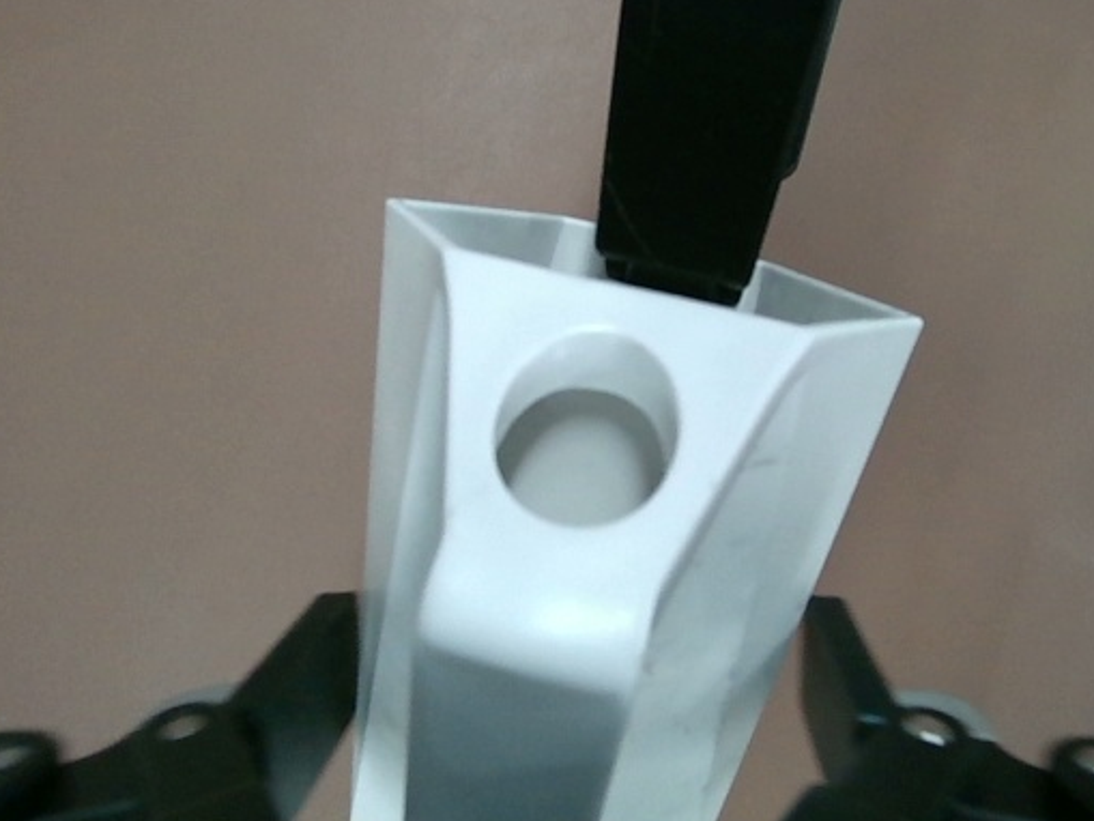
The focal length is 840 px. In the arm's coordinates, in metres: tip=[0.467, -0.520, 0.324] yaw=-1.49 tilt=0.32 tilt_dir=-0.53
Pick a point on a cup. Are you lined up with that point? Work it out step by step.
Cup: pixel (607, 566)
Spot straight below the gripper: (579, 653)
Error right in the image ≈ -0.006 m (as if seen from straight overhead; perspective puts the point's pixel right of the landing spot)
Error up in the image ≈ 0.024 m
Image right, in the arm's axes = (cos(yaw), sin(yaw)) = (cos(-1.49), sin(-1.49)) = (0.081, -0.997)
Image up, in the arm's axes = (-sin(yaw), cos(yaw)) = (0.997, 0.081)
Move = error right × image right + error up × image up = -0.006 × (0.081, -0.997) + 0.024 × (0.997, 0.081) = (0.023, 0.008) m
New position = tip + move = (0.467, -0.520) + (0.023, 0.008) = (0.490, -0.512) m
Length of the move = √(0.023² + 0.008²) = 0.024 m
Lined up (within 0.02 m)? 0.024 ≥ 0.02, so no
